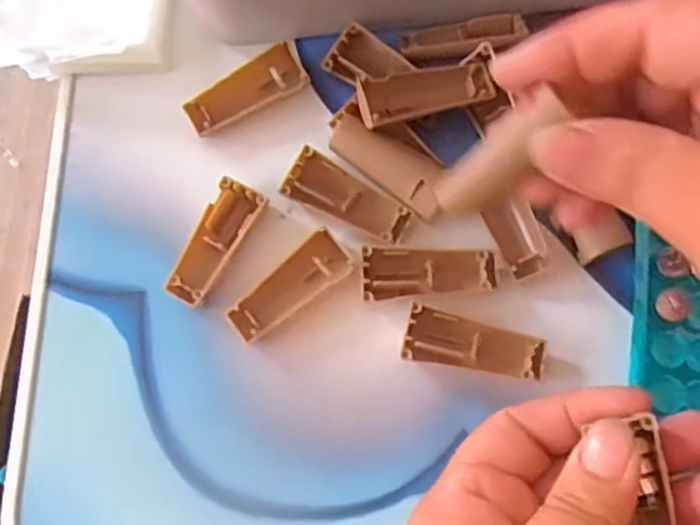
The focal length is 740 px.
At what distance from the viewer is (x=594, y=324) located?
0.880 feet

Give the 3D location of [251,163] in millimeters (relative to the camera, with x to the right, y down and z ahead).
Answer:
(-40, -41, 301)

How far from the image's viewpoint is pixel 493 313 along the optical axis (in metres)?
0.265

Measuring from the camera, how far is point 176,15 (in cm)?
31.4

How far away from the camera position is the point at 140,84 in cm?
31.1

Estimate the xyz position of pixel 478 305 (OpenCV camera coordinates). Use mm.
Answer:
(46, 15, 266)

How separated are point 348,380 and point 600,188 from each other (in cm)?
12.0

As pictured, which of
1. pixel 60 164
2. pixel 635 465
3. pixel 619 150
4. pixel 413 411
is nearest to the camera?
pixel 619 150

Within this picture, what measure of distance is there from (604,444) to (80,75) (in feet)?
0.817

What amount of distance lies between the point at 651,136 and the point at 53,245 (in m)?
0.220

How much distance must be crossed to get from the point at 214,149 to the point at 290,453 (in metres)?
0.126

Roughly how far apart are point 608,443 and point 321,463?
0.327 feet

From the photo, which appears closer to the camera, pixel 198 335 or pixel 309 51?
pixel 198 335

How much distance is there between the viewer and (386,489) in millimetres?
260

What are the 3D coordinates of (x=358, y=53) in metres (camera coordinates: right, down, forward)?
(0.003, -0.083, 0.295)

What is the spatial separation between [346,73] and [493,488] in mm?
168

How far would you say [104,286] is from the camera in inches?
11.15

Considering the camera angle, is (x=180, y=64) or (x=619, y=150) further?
(x=180, y=64)

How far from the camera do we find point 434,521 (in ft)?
0.683

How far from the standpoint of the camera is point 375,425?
10.42 inches

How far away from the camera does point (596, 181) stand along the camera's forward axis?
0.616 feet

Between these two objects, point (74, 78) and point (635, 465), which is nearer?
point (635, 465)

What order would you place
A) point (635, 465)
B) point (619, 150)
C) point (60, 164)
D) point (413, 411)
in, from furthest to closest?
1. point (60, 164)
2. point (413, 411)
3. point (635, 465)
4. point (619, 150)
